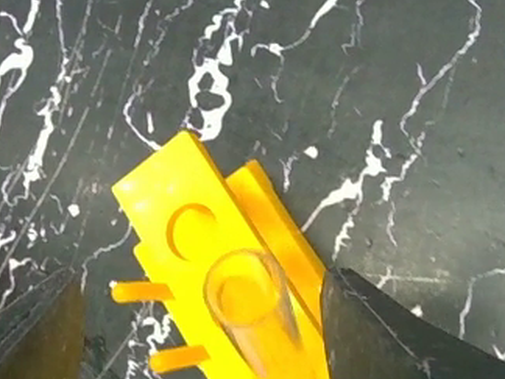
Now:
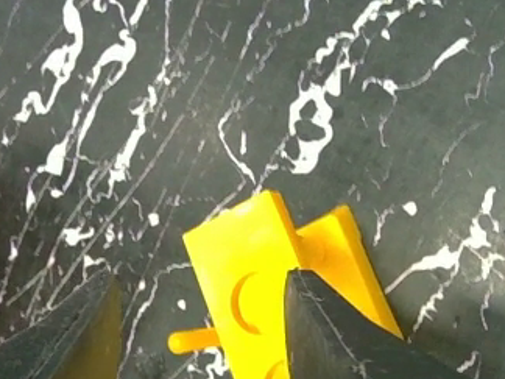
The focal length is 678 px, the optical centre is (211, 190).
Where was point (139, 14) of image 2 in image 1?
[32, 22]
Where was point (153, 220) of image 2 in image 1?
[73, 211]
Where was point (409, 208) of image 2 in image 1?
[310, 152]
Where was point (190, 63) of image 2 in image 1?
[88, 58]
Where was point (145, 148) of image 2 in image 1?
[56, 145]
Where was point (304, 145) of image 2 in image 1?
[207, 114]
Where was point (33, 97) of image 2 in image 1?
out of view
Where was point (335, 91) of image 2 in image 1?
[228, 61]
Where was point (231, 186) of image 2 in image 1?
hidden
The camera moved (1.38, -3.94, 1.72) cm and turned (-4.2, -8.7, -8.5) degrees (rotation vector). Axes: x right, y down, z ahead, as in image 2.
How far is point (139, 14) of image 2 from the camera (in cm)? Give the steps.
In image 1: (32, 22)
Lens distortion: small
Corrected for the turn = (32, 22) rotated by (4.2, 8.7, 8.5) degrees = (166, -44)
Parallax in y = -44 - 14 = -58 px
Pixels from centre = -44 - 190 = -234 px
Depth = (focal length * move down - pixels from centre * move ahead) / parallax = (678 * (-3.94) - (-234) * 1.72) / (-58) = (-2671.32 - (-402.48)) / (-58) = -2268.84 / (-58) = 39.1 cm
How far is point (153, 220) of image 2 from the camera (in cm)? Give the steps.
In image 1: (73, 211)
Lens distortion: small
Corrected for the turn = (73, 211) rotated by (4.2, 8.7, 8.5) degrees = (179, 149)
Parallax in y = 149 - 220 = -71 px
Pixels from centre = 149 - 190 = -41 px
Depth = (focal length * move down - pixels from centre * move ahead) / parallax = (678 * (-3.94) - (-41) * 1.72) / (-71) = (-2671.32 - (-70.52)) / (-71) = -2600.8 / (-71) = 36.6 cm
